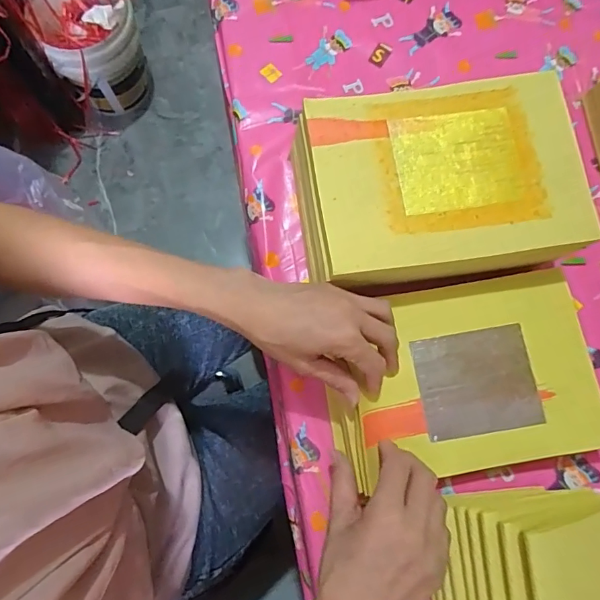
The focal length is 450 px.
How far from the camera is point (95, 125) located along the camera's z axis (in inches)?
49.90

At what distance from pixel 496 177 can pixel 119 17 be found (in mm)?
1050

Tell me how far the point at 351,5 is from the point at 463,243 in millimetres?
331

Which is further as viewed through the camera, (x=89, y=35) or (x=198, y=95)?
(x=198, y=95)

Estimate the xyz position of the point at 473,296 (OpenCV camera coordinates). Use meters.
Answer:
(0.160, -0.003, 0.429)

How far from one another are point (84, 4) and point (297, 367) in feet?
4.084

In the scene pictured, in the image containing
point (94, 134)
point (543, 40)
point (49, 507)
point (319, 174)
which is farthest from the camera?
point (94, 134)

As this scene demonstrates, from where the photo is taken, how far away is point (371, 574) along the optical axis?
30.7 cm

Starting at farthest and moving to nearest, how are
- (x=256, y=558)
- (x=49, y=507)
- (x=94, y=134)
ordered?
1. (x=94, y=134)
2. (x=256, y=558)
3. (x=49, y=507)

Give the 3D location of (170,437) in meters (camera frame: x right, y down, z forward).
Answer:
(-0.141, 0.149, 0.491)

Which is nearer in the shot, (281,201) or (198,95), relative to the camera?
(281,201)

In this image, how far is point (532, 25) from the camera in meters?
0.526

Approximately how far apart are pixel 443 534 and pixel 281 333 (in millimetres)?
187

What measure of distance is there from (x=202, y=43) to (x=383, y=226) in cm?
119.6

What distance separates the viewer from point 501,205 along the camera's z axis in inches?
15.42

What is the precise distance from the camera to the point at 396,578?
0.304 meters

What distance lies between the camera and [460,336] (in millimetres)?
422

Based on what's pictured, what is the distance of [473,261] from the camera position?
1.287 feet

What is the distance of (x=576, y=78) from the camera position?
51.9 cm

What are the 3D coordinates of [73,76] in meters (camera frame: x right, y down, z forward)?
(-0.568, -0.559, 1.103)

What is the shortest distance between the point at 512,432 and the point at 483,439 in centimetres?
2.7

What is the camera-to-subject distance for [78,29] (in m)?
1.113

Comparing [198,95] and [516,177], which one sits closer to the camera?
[516,177]
